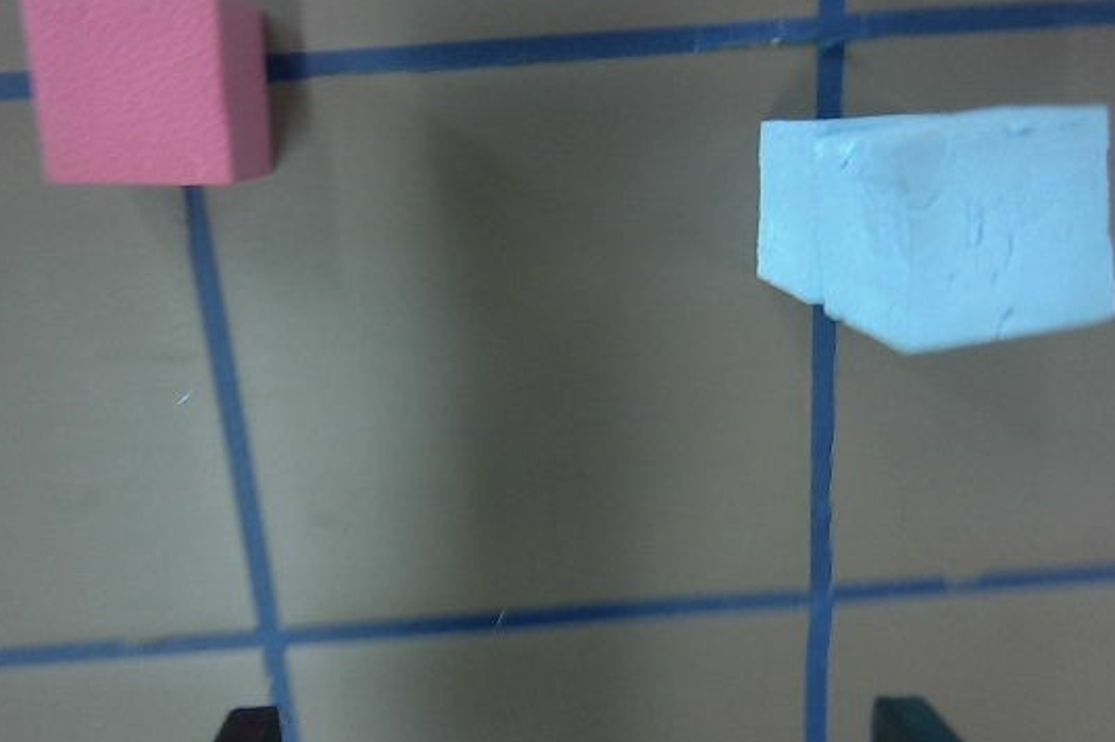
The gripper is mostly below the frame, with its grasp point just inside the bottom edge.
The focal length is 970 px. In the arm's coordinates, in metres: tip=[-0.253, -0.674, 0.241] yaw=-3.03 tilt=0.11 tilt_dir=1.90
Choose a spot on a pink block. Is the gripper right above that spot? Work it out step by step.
Pink block: at (149, 76)
Going straight down, the gripper lands at: (516, 392)
Offset right in the image ~ -0.114 m
Offset up in the image ~ 0.119 m
Image right, in the arm's axes = (cos(yaw), sin(yaw)) = (cos(-3.03), sin(-3.03)) = (-0.994, -0.111)
Image up, in the arm's axes = (-sin(yaw), cos(yaw)) = (0.111, -0.994)
Move = offset right * image right + offset up * image up = -0.114 * (-0.994, -0.111) + 0.119 * (0.111, -0.994) = (0.127, -0.106) m
Target = tip + move = (-0.253, -0.674) + (0.127, -0.106) = (-0.126, -0.780) m
Length of the move = sqrt(0.127**2 + (-0.106)**2) = 0.165 m
Lined up (within 0.02 m)? 0.165 >= 0.02, so no
